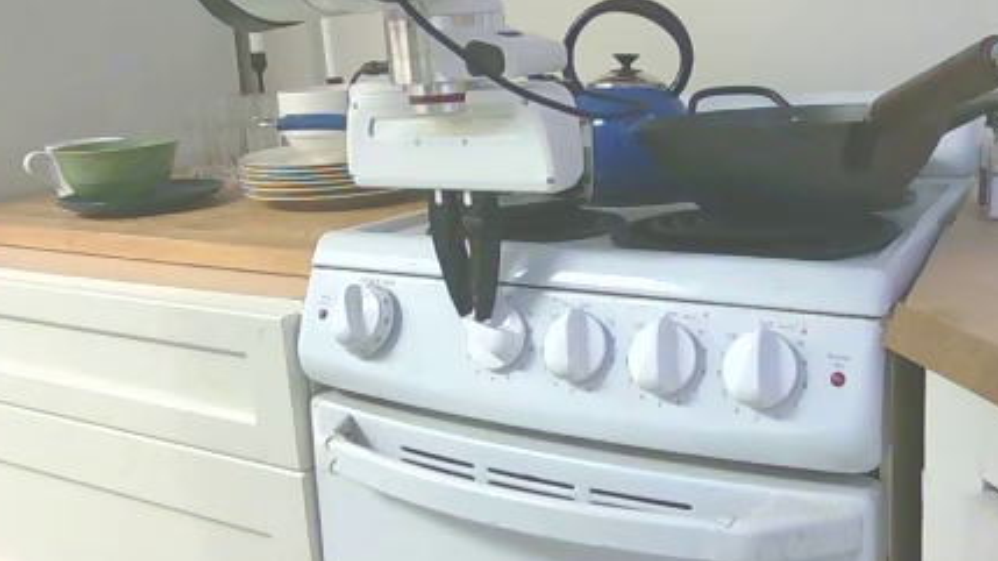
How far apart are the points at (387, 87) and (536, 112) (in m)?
0.154
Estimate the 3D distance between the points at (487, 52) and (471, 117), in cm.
5.8
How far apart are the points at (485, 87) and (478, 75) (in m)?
0.010
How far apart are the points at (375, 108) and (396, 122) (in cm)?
2.1
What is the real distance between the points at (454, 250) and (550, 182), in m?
0.110
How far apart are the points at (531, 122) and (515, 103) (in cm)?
1.8
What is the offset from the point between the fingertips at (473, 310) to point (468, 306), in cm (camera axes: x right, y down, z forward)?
-0.2, -0.5, -1.3
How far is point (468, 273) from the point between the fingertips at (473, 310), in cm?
3.5
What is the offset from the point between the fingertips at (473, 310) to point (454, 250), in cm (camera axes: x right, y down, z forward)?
-1.2, -4.7, -1.4
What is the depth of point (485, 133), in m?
0.642
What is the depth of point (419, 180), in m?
0.681
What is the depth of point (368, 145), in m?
0.703
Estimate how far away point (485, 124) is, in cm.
64.4
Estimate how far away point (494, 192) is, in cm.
67.2
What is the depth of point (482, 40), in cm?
61.9
